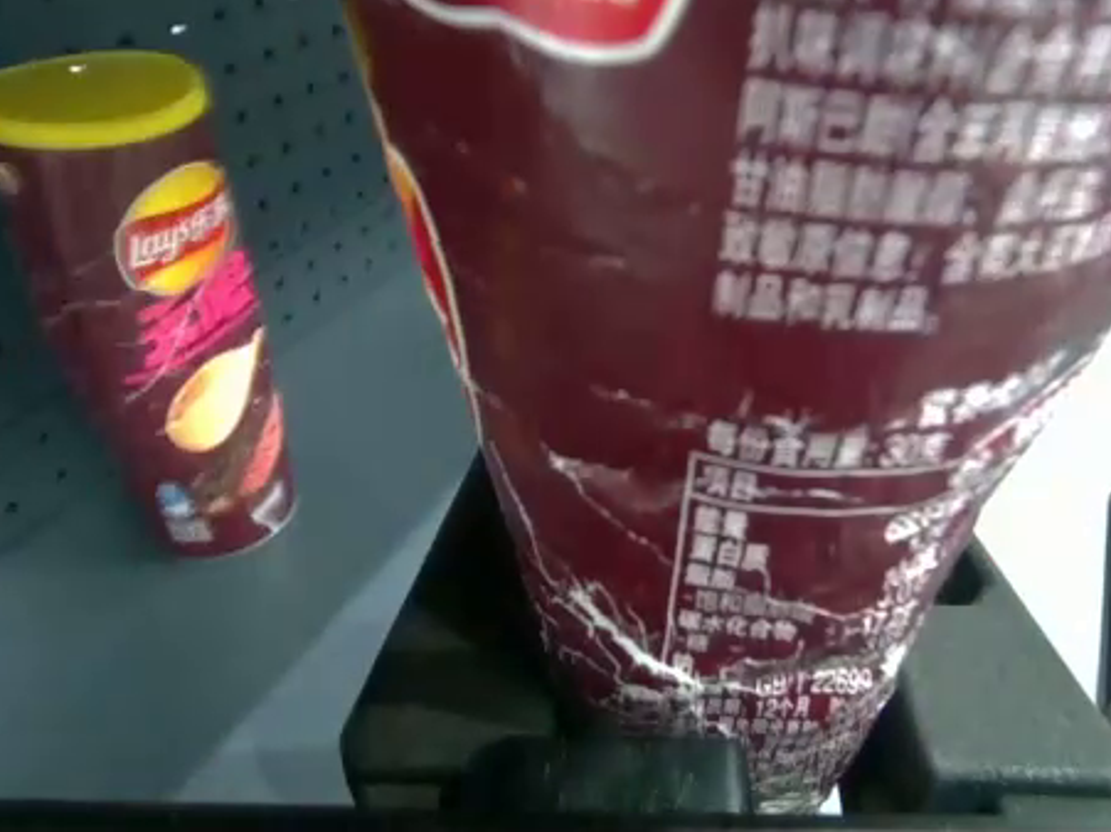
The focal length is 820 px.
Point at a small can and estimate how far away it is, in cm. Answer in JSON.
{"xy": [141, 316], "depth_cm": 28.2}
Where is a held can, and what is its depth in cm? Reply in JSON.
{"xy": [819, 368], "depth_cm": 4.5}
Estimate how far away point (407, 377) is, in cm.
49.1
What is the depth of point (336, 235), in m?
0.51
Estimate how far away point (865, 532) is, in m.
0.05
